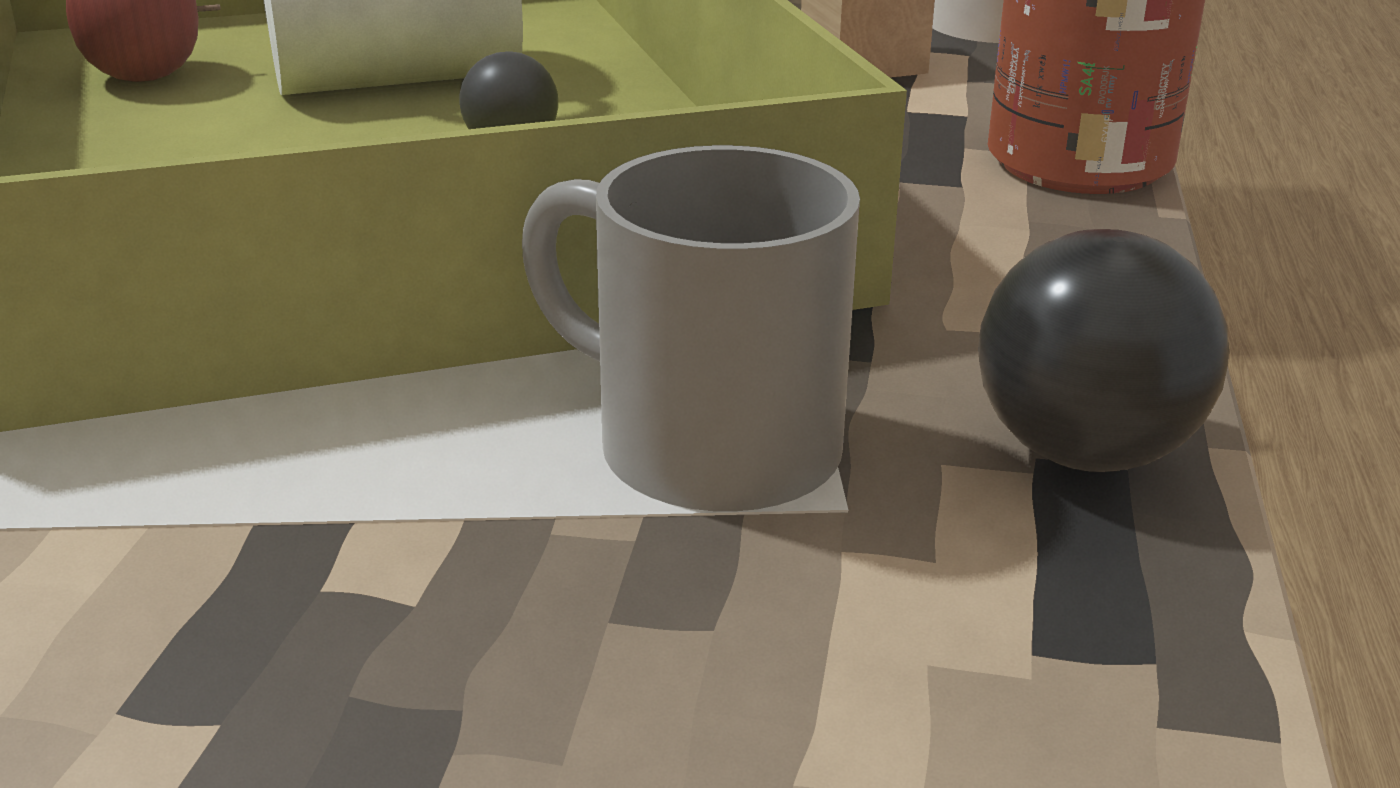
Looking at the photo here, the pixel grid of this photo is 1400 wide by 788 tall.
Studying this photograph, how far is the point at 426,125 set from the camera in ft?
2.135

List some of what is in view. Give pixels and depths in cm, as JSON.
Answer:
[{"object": "mug", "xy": [712, 319], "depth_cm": 38.0}]

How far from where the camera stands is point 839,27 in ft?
2.309

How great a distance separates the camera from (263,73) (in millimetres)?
708

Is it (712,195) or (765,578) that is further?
(712,195)

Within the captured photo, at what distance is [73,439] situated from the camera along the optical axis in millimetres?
437

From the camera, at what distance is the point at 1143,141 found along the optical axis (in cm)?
58.9

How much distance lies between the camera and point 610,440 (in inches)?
16.57

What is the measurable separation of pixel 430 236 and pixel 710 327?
0.370 ft

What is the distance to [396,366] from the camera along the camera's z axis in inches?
18.48

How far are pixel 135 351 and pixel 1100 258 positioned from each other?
0.891 feet

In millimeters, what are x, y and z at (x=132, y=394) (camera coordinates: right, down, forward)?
(-166, 0, 447)

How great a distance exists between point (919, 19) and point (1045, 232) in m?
0.185

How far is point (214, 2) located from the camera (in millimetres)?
780

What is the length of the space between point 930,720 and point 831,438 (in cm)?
9.9

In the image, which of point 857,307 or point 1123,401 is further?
point 857,307

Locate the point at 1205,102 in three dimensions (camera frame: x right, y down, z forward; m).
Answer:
(0.973, -0.561, 2.938)

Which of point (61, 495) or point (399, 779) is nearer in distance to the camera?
point (399, 779)
